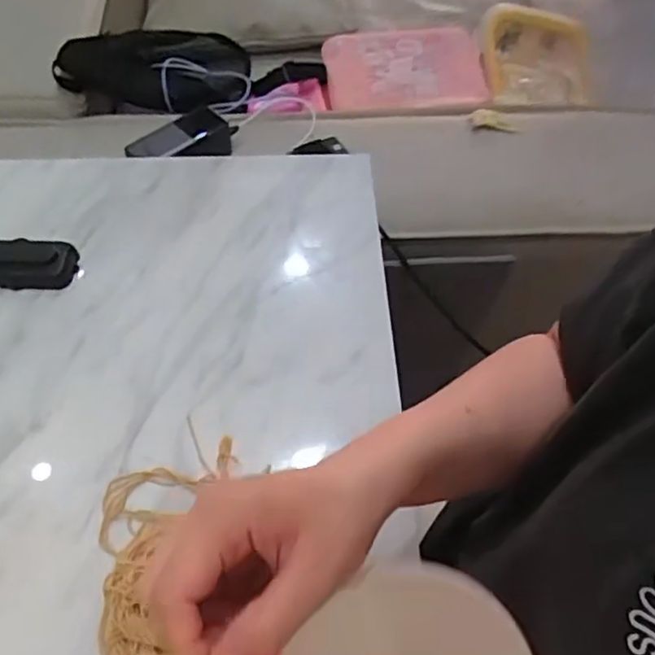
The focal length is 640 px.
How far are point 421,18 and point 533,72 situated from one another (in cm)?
27.7

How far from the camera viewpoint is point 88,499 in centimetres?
50.4

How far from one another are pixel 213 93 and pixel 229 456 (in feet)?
1.967

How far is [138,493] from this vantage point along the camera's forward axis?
1.650ft

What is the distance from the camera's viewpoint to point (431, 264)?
0.742 metres

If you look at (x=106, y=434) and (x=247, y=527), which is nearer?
(x=247, y=527)

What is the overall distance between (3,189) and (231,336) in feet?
1.025

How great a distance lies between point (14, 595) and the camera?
47.0cm

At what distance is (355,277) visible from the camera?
0.652 m

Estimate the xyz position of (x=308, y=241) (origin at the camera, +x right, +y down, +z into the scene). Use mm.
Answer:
(-21, -89, 669)

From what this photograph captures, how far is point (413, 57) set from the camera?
102.5cm

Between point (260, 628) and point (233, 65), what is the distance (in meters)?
0.891

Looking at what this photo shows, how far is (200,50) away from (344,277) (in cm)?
51.5

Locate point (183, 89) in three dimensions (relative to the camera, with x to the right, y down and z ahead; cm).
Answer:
(-20.5, -33.4, 90.6)

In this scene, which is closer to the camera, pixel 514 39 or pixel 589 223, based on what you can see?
pixel 589 223

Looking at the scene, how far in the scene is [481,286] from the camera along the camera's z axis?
29.78 inches

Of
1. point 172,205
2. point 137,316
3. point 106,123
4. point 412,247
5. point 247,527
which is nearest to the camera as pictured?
point 247,527

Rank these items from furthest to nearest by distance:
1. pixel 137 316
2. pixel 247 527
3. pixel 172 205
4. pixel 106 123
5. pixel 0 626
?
pixel 106 123
pixel 172 205
pixel 137 316
pixel 0 626
pixel 247 527

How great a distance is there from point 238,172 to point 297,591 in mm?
518

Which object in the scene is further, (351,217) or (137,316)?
(351,217)

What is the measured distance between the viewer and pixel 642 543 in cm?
27.1

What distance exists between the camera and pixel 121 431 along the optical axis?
0.541 meters

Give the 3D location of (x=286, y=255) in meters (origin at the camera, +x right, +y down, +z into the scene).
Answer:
(-0.044, -0.074, 0.657)
